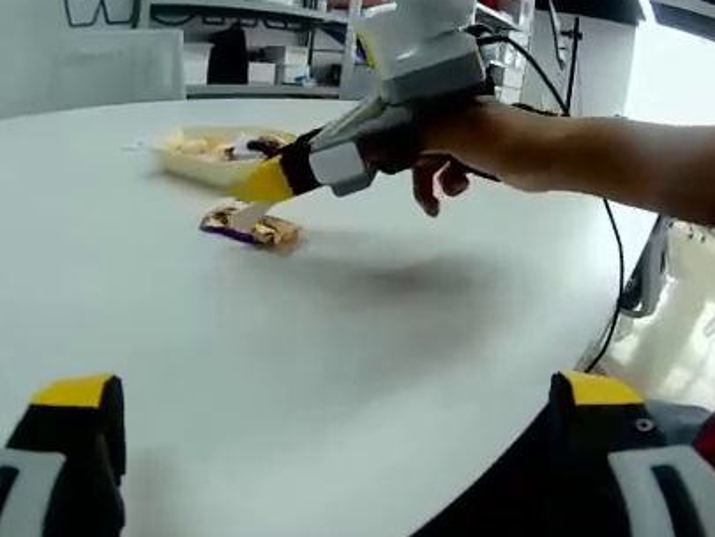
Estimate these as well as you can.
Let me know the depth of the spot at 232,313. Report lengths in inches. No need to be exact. around 8 in
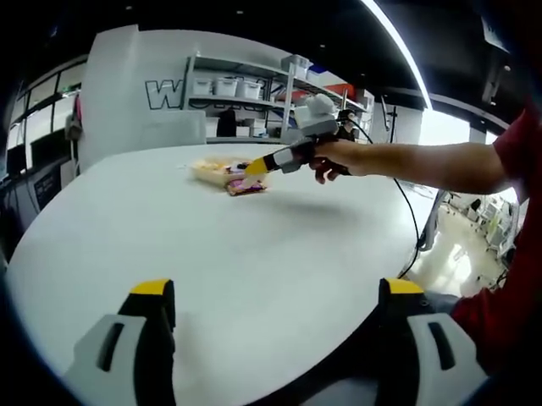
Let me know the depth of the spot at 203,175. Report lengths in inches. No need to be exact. around 15 in
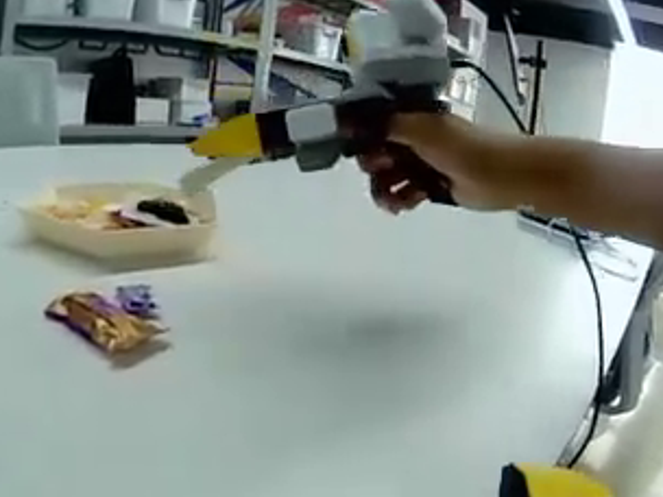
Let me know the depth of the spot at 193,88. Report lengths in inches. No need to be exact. around 98 in
